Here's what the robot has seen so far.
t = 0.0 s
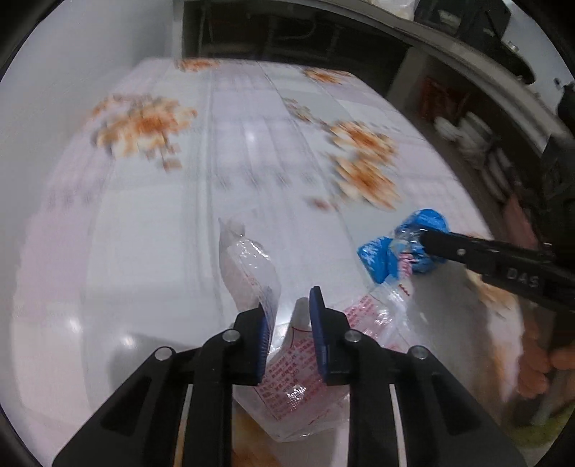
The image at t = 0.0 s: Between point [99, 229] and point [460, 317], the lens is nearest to point [99, 229].
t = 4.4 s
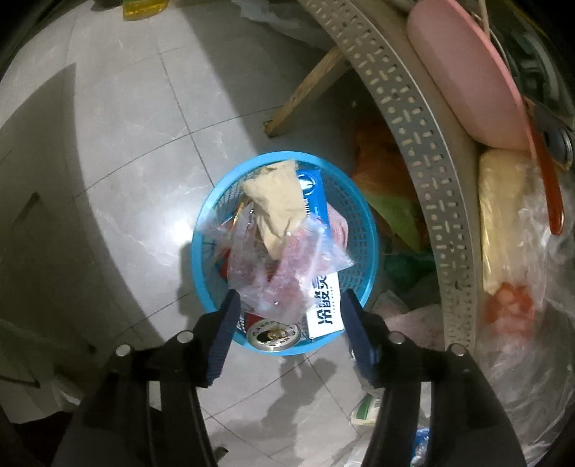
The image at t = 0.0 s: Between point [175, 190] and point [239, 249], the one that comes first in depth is point [239, 249].
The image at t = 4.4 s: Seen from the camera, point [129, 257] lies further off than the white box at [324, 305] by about 0.107 m.
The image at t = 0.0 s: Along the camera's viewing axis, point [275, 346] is 0.114 m out.
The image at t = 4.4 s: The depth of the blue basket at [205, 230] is 0.214 m.
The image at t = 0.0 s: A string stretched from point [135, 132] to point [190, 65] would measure 0.274 m.
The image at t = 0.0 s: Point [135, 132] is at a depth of 0.178 m.
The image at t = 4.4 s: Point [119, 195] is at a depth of 0.337 m.
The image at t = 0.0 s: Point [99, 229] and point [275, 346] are 0.151 m apart.
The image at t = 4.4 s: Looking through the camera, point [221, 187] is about 0.221 m away.
